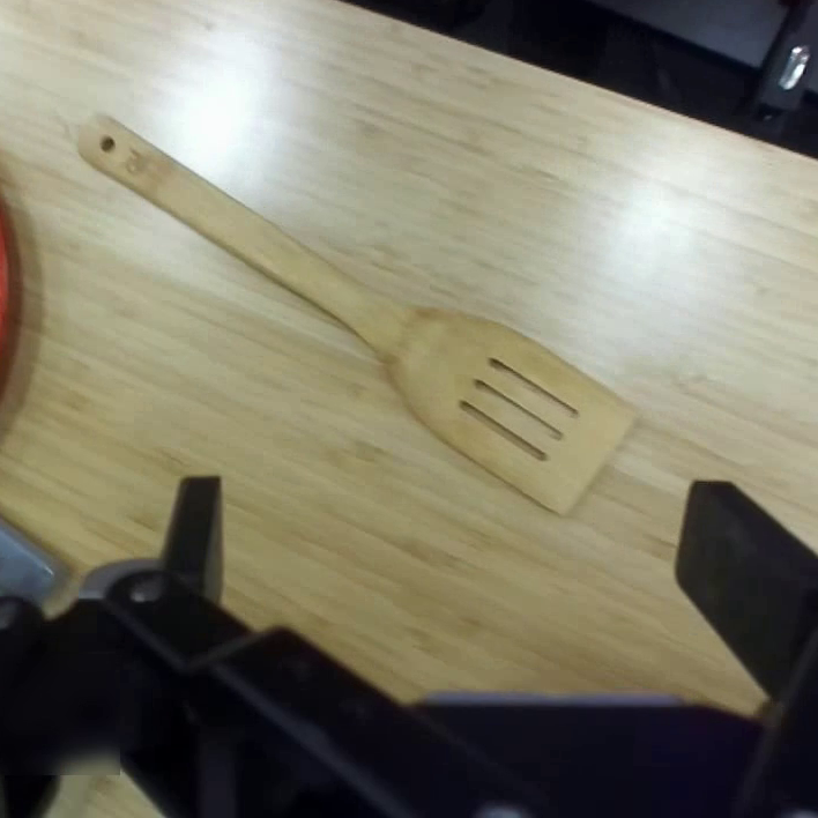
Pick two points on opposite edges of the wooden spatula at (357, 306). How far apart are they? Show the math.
True size ≈ 30.4 cm
Edges: (81, 129), (602, 464)
Size in the image = √((602 − 81)² + (464 − 129)²) = 619 px
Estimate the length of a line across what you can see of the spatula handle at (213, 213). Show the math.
True size ≈ 19.5 cm
Edges: (82, 127), (399, 335)
Size in the image = √((399 − 82)² + (335 − 127)²) = 379 px
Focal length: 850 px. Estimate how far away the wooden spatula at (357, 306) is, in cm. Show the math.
Distance from the camera = focal length × true size / size in the image = 850 × 30.4 / 619 = 41.7 cm
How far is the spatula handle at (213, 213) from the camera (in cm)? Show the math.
Distance from the camera = focal length × true size / size in the image = 850 × 19.5 / 379 = 43.7 cm
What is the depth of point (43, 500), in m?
0.447
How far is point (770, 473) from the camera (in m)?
0.374
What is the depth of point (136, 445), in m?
0.435
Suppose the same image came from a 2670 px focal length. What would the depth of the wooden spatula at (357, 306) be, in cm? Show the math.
Distance from the camera = focal length × true size / size in the image = 2670 × 30.4 / 619 = 131.1 cm
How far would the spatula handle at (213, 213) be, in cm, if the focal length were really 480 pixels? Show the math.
Distance from the camera = focal length × true size / size in the image = 480 × 19.5 / 379 = 24.7 cm
